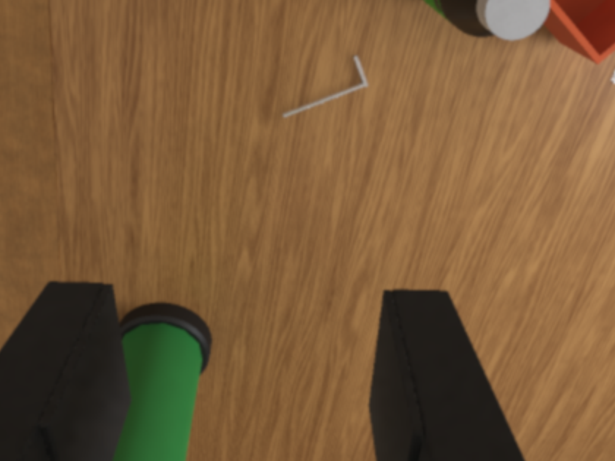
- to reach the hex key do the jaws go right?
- Yes
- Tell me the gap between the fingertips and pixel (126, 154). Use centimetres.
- Approximately 37.2 centimeters.
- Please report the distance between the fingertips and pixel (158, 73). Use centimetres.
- Around 34.5 centimeters, I'd say.
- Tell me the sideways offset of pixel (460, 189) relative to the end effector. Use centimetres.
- Something like 14.3 centimeters to the right.
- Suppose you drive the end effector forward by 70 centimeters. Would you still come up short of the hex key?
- No
